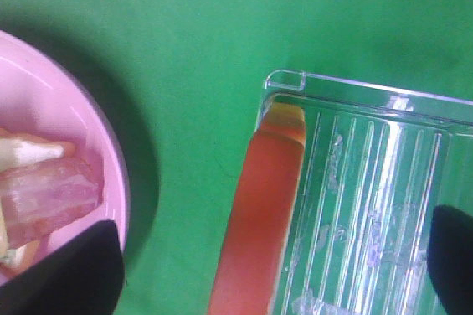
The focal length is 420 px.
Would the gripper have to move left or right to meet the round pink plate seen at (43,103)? Left
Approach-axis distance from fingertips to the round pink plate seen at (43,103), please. Approx. 150 millimetres
